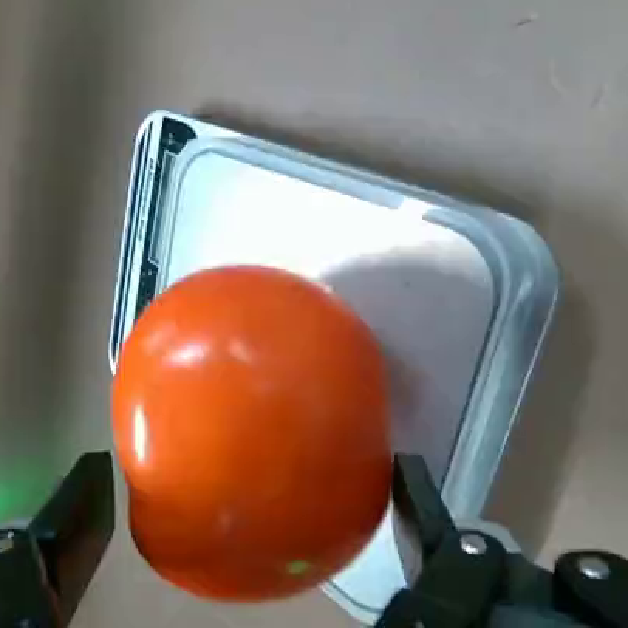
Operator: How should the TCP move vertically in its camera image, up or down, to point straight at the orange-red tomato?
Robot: To point right at the orange-red tomato, the image-frame shift for the gripper is up.
